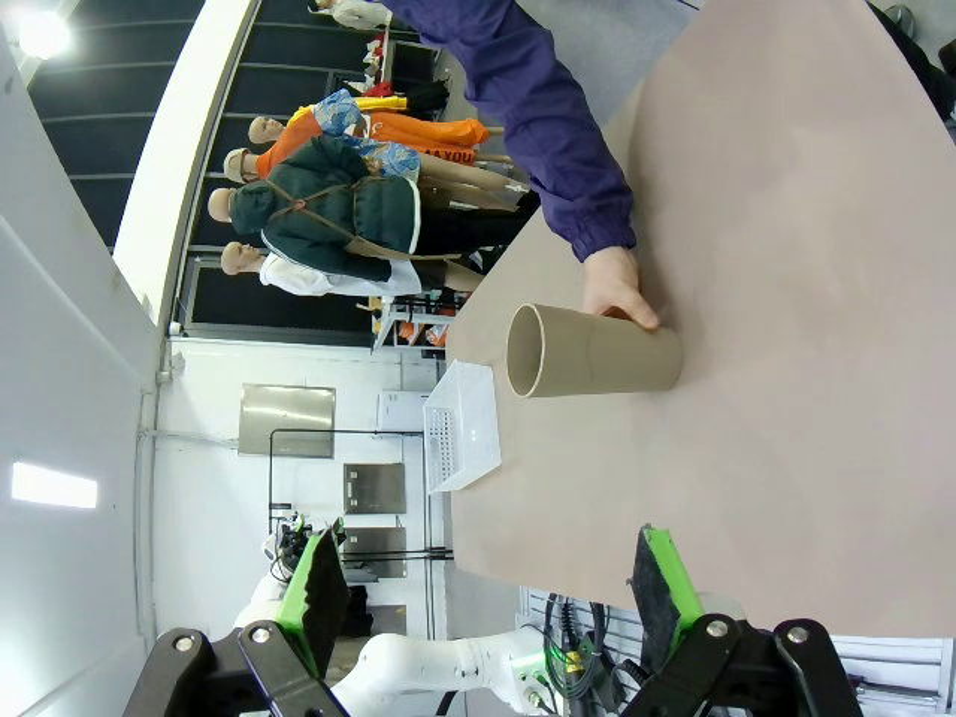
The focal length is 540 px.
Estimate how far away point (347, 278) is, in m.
2.403
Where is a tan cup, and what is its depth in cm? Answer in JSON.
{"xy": [565, 351], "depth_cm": 45.4}
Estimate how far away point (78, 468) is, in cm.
242.7
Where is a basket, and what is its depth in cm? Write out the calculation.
Location: (463, 448)
Endpoints: (457, 362), (464, 485)
Size in the image = √((464 - 457)² + (485 - 362)²) = 123 px
Real size ≈ 24.9 cm
Distance from the camera = focal length × real size / size in the image = 540 × 24.9 / 123 = 109.3 cm
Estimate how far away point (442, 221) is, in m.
2.237
